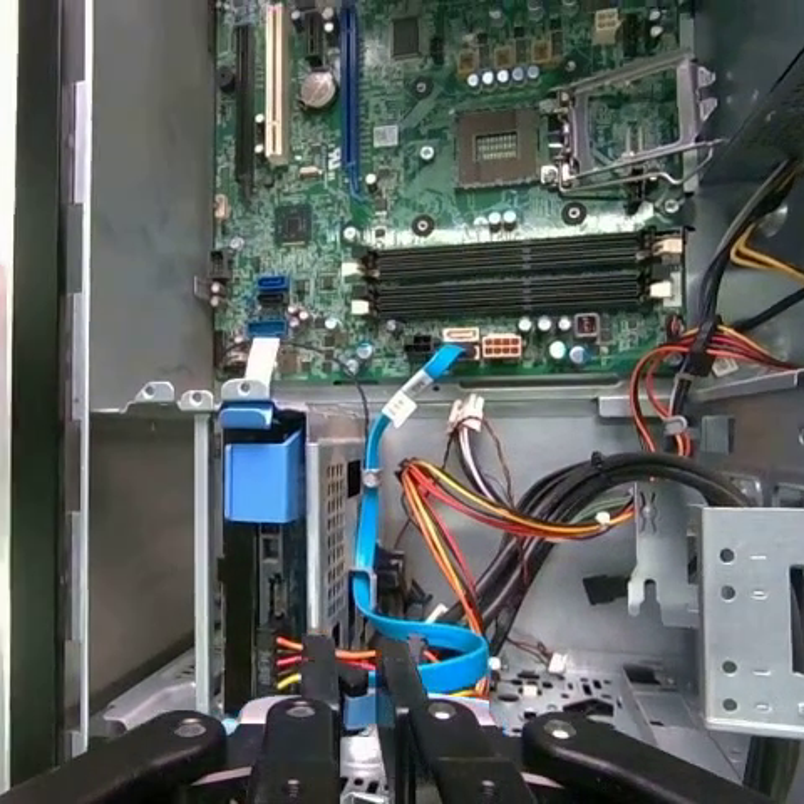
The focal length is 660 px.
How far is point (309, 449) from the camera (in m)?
0.227
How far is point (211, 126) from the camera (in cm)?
38.3
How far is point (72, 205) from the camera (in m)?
0.231
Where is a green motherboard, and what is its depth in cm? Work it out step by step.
Pixel: (399, 218)
Edge pixels: (216, 190), (680, 190)
Size in the image = 680 - 216 = 464 px
Physical size ≈ 24.1 cm
Distance from the camera = focal length * physical size / size in the image = 660 * 24.1 / 464 = 34.3 cm
